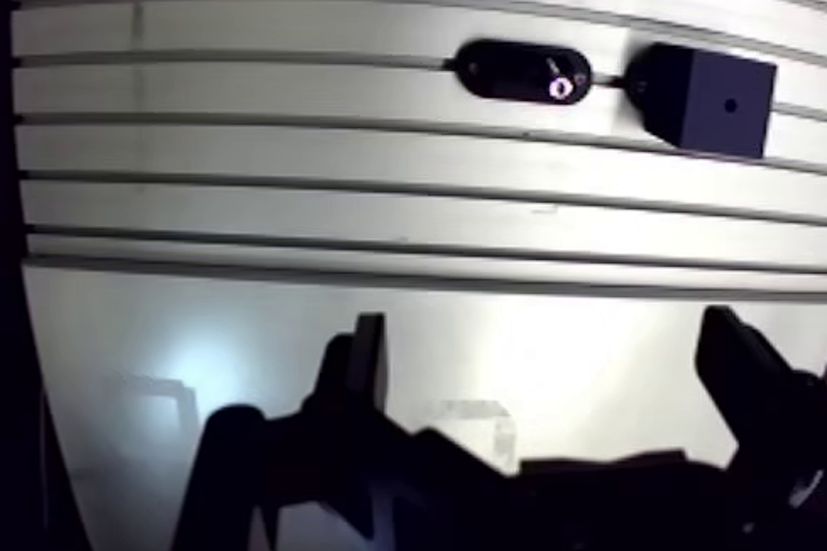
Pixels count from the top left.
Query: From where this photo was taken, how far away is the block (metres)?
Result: 0.428
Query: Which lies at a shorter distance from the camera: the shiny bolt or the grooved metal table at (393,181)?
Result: shiny bolt
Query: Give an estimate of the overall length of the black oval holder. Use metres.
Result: 0.114
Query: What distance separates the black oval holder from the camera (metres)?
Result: 0.468
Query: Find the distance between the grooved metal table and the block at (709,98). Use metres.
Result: 0.251
